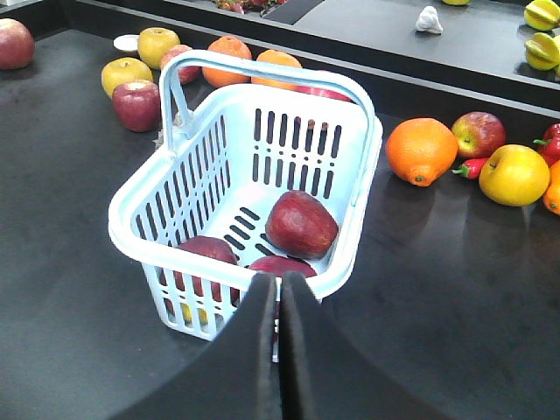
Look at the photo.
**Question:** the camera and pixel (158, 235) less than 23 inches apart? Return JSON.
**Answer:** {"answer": true}

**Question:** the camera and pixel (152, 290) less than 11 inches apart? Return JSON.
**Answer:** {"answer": false}

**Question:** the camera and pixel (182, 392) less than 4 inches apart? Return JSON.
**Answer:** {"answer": true}

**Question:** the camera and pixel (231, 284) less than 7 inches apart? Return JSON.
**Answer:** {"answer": false}

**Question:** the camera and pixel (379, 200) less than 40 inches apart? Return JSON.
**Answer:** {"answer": true}

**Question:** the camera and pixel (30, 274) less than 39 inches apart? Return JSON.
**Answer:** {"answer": true}

